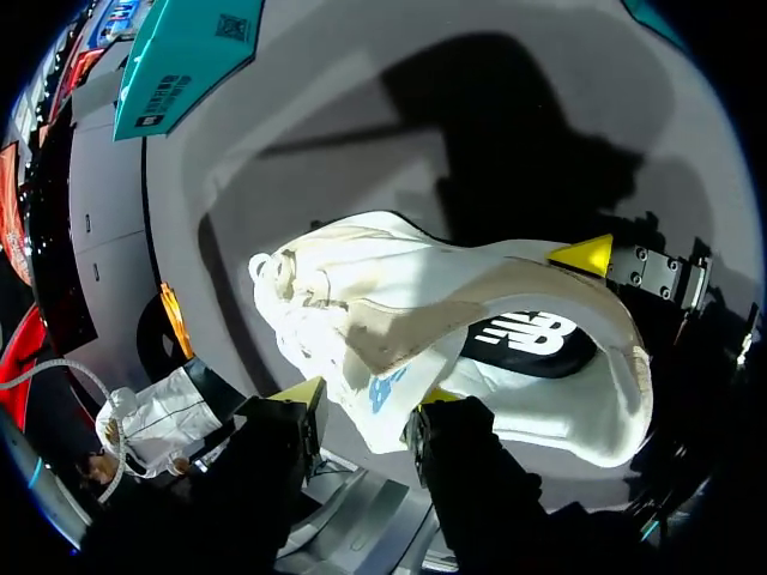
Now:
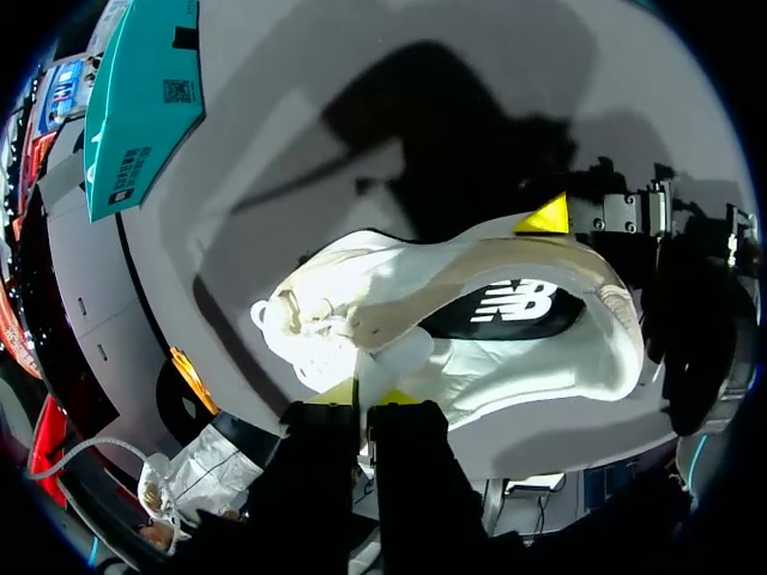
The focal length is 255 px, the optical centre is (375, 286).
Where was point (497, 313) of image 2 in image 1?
[505, 338]
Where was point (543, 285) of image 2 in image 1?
[561, 323]
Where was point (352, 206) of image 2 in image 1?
[386, 182]
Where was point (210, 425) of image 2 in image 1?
[181, 369]
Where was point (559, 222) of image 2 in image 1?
[598, 263]
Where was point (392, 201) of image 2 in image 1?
[430, 190]
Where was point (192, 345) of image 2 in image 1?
[183, 285]
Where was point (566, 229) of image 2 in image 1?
[603, 273]
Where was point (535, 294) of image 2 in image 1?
[550, 329]
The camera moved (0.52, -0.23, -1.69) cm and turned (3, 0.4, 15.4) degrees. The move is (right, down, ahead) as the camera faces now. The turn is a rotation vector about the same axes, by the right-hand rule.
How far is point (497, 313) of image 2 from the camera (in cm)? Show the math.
Match in image 1: (505, 338)
Lens distortion: too large to triangulate
Estimated depth ≈ 14.9 cm
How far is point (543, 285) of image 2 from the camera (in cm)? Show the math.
Match in image 1: (561, 323)
Lens distortion: too large to triangulate
Estimated depth ≈ 12.9 cm
